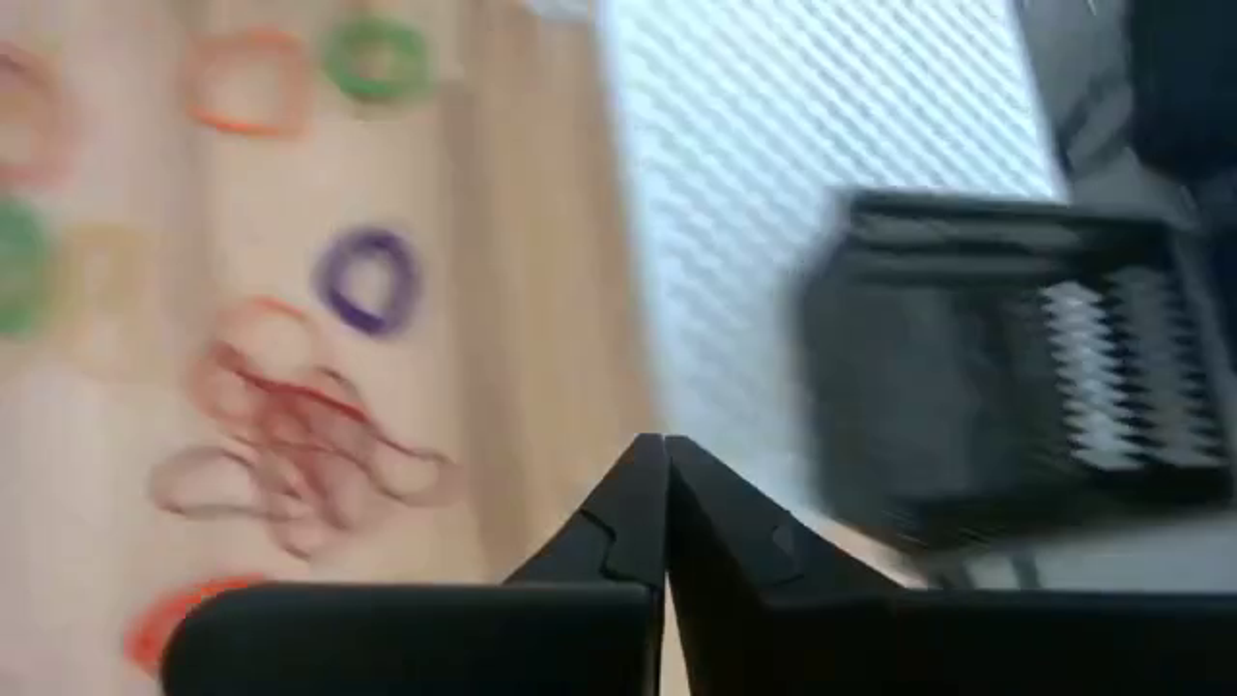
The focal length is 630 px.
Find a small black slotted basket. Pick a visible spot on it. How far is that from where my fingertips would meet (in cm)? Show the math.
Where the fingertips would meet: pixel (674, 459), depth ≈ 10.9 cm
Small black slotted basket: pixel (1019, 422), depth ≈ 24.6 cm
Ahead = object depth − fingertip depth = 24.6 − 10.9 = 13.7 cm
Right of the fingertips ≈ 15.1 cm
Down from the fingertips ≈ 0.9 cm
Total distance = √(ahead² + right² + down²) = √(13.7² + 15.1² + 0.9²) = 20.4 cm
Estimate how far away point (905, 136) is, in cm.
26.9
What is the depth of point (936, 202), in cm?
19.6
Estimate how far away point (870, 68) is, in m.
0.271
